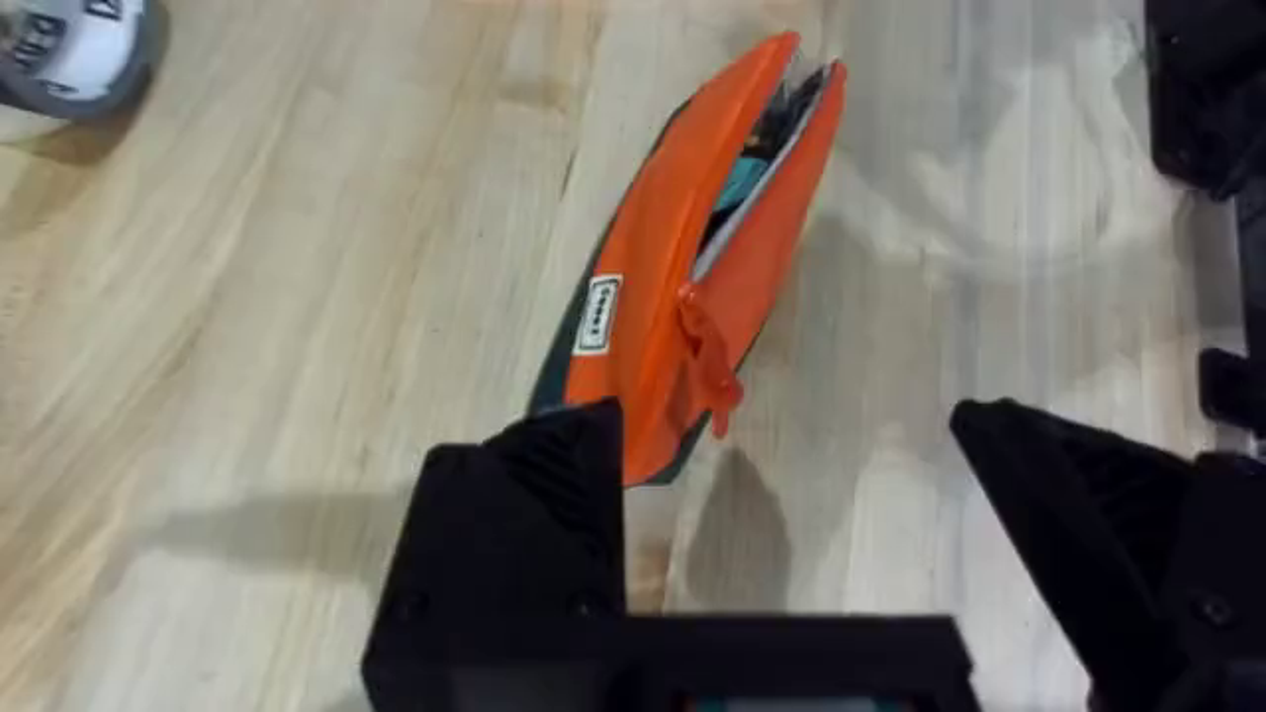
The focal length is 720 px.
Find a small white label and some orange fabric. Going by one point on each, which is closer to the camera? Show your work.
Small white label: pixel (604, 285), depth ≈ 32.0 cm
Orange fabric: pixel (687, 327), depth ≈ 27.0 cm
Depths: 27.0 < 32.0
Closer to the camera: orange fabric
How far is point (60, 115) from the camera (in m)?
0.284
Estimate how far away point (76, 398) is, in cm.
29.6
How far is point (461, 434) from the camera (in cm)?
33.0
